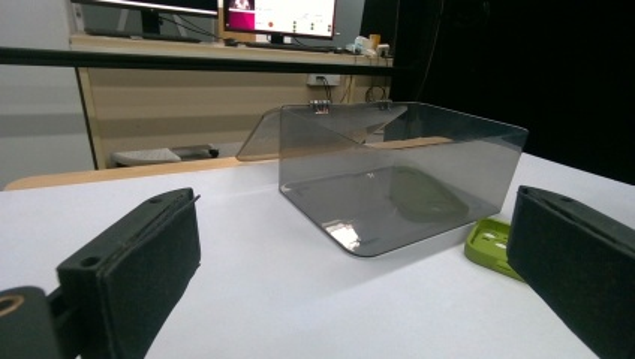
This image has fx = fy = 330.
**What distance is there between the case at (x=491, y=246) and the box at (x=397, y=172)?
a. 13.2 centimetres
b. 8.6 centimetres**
a

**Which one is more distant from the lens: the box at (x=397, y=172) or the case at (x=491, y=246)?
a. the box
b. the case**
b

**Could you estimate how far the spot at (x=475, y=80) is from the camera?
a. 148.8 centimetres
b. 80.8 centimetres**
a

